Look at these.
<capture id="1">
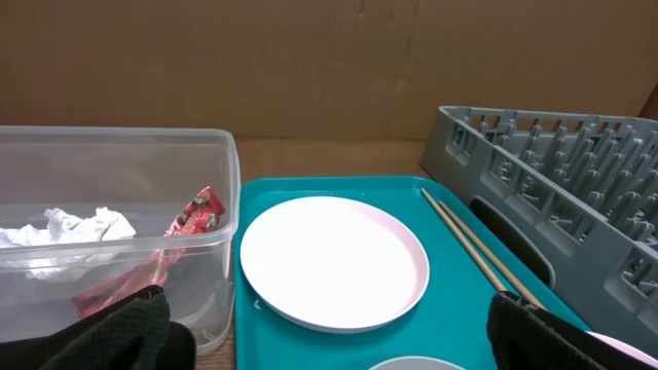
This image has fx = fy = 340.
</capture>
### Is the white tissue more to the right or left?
Left

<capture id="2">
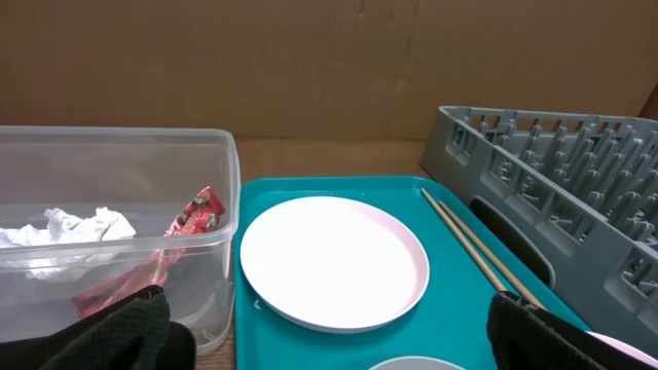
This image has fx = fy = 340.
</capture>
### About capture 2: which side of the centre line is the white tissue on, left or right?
Left

